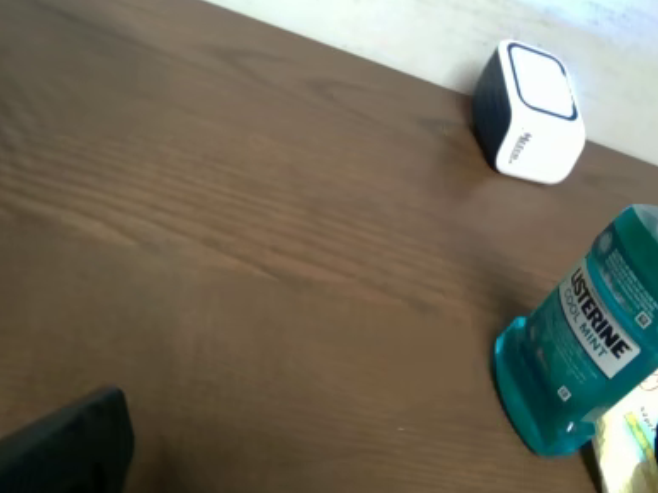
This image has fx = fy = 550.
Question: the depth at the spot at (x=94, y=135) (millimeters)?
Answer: ~363mm.

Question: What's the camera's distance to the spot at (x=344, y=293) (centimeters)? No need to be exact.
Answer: ~33cm.

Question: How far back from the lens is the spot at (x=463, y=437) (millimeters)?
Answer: ~288mm.

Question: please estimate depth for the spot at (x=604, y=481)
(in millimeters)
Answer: ~281mm.

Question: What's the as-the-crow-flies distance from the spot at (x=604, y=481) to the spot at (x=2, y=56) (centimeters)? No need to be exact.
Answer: ~46cm.

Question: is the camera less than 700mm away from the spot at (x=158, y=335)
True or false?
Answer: True.

